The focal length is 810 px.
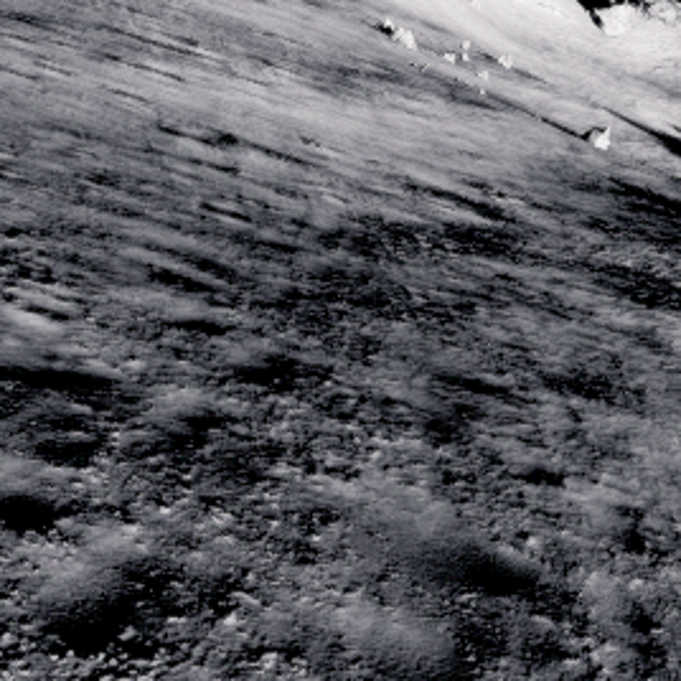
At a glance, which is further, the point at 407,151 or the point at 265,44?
the point at 265,44

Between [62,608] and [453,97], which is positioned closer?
[62,608]

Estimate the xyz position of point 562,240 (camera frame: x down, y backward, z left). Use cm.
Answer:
(-295, -2276, -615)

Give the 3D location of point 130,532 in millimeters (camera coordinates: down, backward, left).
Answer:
(1254, -5991, 1465)

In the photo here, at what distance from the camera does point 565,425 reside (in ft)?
36.6

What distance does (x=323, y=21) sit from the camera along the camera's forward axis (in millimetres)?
56366

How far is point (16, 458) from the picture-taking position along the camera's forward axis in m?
6.18

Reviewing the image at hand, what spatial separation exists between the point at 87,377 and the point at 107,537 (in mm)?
2185

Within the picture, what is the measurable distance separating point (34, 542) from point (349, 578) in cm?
232

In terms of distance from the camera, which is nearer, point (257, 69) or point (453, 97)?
point (257, 69)

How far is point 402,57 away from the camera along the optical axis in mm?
54367

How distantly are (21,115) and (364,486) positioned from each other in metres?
10.4

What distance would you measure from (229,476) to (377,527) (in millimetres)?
1318

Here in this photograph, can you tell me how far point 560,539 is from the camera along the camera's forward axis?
842 cm

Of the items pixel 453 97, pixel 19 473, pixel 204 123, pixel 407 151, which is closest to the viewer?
pixel 19 473

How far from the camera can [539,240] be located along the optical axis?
856 inches

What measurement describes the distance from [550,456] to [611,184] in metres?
28.3

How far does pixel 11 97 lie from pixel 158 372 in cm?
963

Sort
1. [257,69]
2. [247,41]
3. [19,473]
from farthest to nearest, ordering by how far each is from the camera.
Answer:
[247,41] > [257,69] > [19,473]

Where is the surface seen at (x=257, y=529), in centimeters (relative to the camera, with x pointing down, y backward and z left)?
(136, -663, 64)

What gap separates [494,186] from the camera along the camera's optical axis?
85.7 ft

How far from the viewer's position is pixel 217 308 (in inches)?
400

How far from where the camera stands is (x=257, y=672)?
17.6 feet
